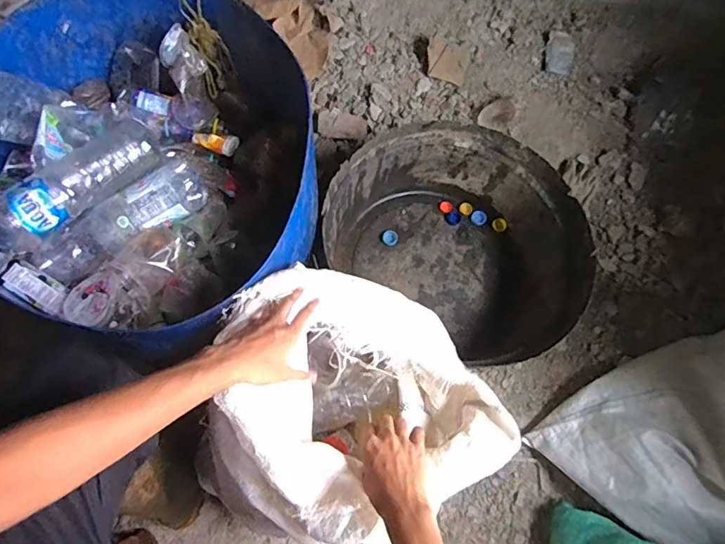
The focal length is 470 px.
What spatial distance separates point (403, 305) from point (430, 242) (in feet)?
1.346

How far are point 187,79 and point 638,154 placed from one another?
106.4 cm

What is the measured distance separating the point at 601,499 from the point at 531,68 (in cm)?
101.4

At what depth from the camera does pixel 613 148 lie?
1.223 meters

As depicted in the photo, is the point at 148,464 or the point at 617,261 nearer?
the point at 148,464

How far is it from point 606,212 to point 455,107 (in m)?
0.437

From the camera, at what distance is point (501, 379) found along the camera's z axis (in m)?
1.043

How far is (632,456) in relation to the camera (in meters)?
0.910

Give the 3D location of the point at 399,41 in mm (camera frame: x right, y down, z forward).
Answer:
(95, -624, 1292)

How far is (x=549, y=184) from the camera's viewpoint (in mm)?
981

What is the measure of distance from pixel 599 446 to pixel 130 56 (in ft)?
3.729

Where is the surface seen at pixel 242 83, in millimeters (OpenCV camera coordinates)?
(-229, -358, 878)

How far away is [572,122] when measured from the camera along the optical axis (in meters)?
1.234

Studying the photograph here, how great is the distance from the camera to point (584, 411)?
0.973 m

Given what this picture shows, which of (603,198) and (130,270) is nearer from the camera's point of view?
(130,270)

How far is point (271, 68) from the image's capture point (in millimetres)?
864

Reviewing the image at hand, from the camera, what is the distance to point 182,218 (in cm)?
72.2

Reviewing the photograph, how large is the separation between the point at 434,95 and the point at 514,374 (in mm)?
707

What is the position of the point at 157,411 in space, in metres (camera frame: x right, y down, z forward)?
(-0.190, 0.129, 0.420)

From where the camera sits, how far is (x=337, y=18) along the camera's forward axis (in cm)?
127.5

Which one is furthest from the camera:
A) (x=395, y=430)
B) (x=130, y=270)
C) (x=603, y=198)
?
(x=603, y=198)

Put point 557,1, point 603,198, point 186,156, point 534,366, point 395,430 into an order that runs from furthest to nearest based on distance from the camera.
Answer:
point 557,1 → point 603,198 → point 534,366 → point 186,156 → point 395,430

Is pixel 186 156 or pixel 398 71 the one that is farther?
pixel 398 71
